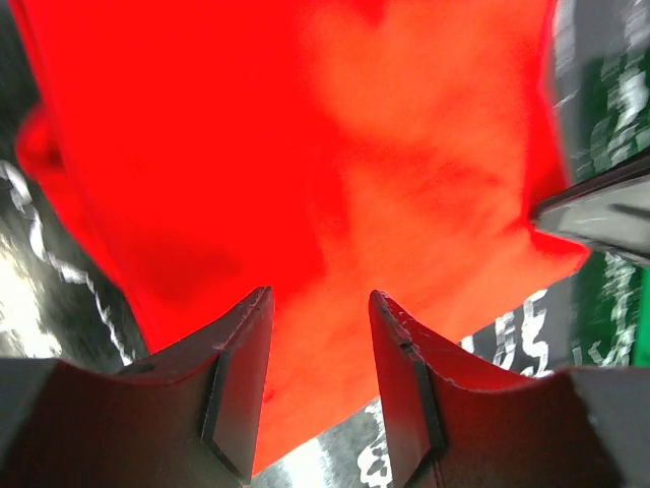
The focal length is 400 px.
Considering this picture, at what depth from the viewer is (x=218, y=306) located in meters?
0.162

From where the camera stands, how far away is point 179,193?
0.148 metres

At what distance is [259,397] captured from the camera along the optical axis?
0.124 m

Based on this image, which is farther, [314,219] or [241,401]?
[314,219]

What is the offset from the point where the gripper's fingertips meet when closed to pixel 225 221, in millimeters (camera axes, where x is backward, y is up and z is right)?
(-8, 30, -38)

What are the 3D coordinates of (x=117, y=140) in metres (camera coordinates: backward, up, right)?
(-0.136, 0.037, -0.073)

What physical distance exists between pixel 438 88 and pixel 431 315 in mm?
115

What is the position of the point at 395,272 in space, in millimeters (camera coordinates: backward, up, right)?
(-198, -13, 34)

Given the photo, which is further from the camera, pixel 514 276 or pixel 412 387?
pixel 514 276

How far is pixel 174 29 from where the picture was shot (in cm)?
13.7

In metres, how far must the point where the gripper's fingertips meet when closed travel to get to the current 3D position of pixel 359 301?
0.047

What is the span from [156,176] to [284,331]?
0.275 feet

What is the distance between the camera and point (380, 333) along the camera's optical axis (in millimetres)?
128

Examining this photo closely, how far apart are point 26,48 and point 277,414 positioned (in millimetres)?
171

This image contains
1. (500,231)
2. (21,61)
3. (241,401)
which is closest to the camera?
(241,401)

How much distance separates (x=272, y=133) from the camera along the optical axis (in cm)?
15.9

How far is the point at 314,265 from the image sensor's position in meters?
0.177

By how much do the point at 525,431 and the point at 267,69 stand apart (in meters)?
0.149

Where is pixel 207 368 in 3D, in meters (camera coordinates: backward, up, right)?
(-0.073, -0.022, -0.022)

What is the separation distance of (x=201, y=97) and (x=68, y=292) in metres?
0.091

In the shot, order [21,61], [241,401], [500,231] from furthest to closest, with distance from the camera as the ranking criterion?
[500,231] → [21,61] → [241,401]

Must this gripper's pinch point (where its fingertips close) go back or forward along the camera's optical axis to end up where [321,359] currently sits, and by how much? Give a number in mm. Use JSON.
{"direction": "forward", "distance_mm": 40}

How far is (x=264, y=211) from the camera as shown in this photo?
16.4 cm

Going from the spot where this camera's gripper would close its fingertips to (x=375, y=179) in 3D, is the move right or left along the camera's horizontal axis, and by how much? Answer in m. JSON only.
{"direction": "right", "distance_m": 0.024}

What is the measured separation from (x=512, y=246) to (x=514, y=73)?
9.4 cm

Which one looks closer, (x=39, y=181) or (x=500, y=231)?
(x=39, y=181)

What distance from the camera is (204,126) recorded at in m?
0.148
